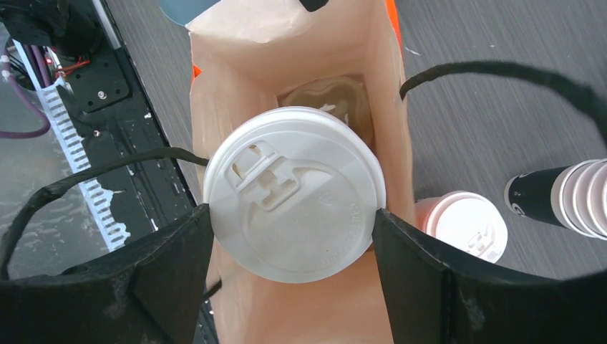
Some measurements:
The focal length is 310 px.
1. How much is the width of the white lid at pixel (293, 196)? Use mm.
Looks like 82 mm.
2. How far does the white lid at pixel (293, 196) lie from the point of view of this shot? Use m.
0.141 m or so.
